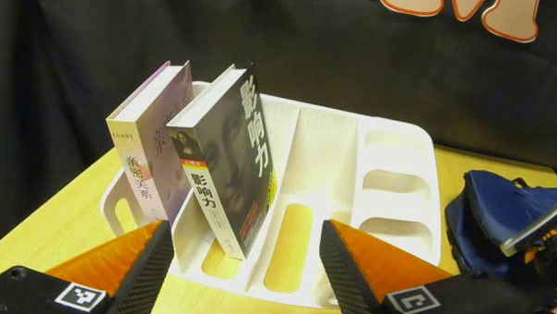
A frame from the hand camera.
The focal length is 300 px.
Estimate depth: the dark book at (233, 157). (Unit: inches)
11.6 in
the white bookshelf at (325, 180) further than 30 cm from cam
yes
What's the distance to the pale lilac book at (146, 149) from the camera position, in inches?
9.1 in
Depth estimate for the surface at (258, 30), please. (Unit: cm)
51.9 cm
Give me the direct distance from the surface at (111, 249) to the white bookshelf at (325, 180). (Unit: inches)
14.5 in
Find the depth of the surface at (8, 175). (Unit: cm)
49.9 cm
